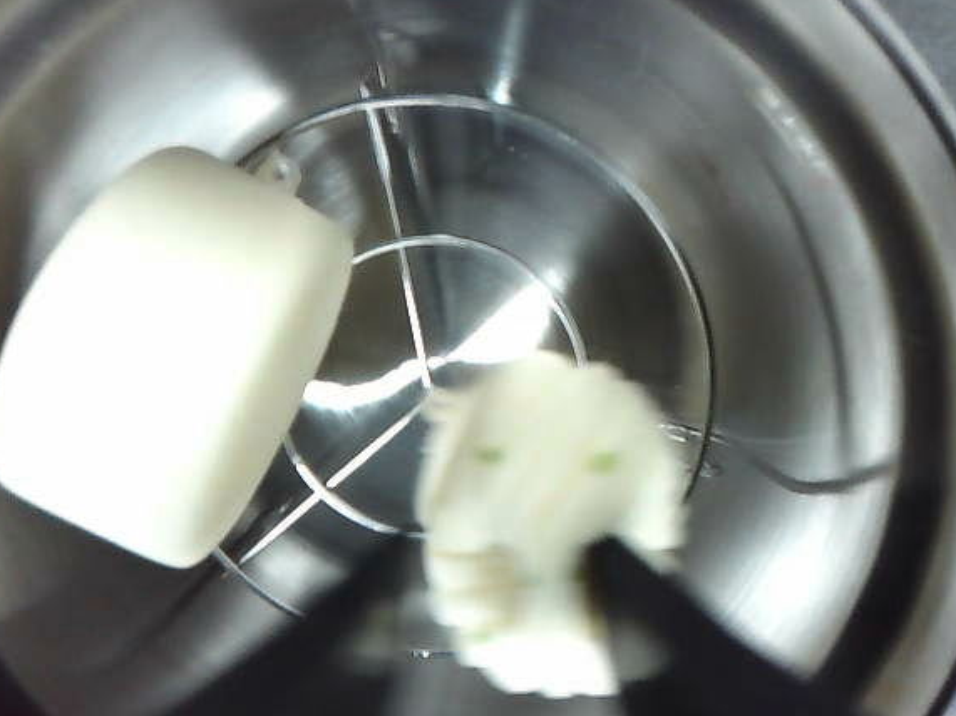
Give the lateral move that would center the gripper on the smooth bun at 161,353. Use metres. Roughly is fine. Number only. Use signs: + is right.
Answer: -0.05
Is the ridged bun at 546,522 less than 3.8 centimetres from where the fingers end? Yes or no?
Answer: Yes.
